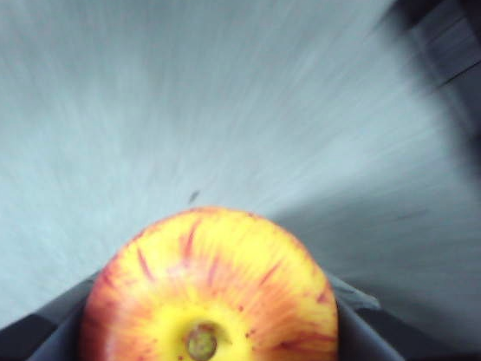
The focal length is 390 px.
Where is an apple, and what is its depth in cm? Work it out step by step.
Pixel: (207, 311)
Opposite edges: (86, 309), (336, 309)
Size in pixels = 336 − 86 = 250 px
True size ≈ 5.8 cm
Distance = focal length × true size / size in pixels = 390 × 5.8 / 250 = 9.0 cm
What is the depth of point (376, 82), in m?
0.220
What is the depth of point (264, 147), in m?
0.219
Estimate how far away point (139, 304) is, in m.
0.086
